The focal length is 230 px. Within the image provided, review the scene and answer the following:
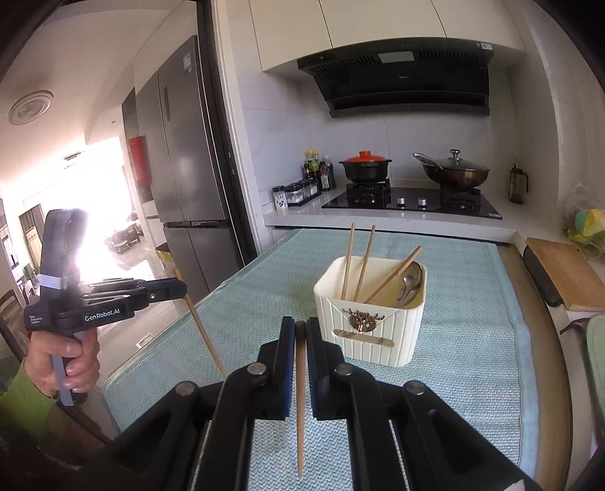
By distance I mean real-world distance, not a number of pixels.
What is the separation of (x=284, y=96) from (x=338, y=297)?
1.169 metres

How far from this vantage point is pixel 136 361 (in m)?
0.394

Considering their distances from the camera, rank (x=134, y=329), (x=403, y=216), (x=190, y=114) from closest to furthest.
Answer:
(x=403, y=216)
(x=190, y=114)
(x=134, y=329)

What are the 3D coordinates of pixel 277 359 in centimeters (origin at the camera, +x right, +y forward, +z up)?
(-0.8, 8.4, -3.8)

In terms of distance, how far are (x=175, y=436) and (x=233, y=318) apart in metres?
0.488

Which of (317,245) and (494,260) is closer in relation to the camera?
(494,260)

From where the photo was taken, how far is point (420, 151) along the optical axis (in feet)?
3.381

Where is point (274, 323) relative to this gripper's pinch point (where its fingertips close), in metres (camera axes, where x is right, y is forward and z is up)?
(-0.053, 0.347, -0.094)

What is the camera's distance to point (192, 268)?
1.534 meters

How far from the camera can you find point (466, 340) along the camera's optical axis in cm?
31.9

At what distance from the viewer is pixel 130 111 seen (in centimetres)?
159.4

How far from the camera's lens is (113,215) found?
3.548 meters

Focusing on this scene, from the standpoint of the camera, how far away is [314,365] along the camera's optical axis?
0.269 ft

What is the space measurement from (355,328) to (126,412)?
0.447 m

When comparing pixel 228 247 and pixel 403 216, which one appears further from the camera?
pixel 228 247

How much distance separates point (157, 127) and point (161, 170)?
0.991 ft

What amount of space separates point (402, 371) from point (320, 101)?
1.420m

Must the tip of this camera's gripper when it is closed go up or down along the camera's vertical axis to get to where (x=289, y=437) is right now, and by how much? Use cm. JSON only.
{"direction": "down", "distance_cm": 19.9}

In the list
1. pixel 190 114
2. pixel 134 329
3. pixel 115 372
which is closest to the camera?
pixel 115 372

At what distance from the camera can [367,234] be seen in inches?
30.95

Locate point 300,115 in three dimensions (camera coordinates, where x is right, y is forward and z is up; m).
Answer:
(0.012, 1.197, 0.876)

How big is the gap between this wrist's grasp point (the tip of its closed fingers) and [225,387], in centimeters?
6.8

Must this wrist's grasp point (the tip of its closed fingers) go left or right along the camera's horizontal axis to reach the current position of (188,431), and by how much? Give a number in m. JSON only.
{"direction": "left", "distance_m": 0.034}

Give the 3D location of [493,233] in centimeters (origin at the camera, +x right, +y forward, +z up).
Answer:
(63.8, 56.0, 9.2)

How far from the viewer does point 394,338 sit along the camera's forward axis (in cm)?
29.0

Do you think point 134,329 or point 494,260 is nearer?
point 494,260

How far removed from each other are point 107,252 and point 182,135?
13.718ft
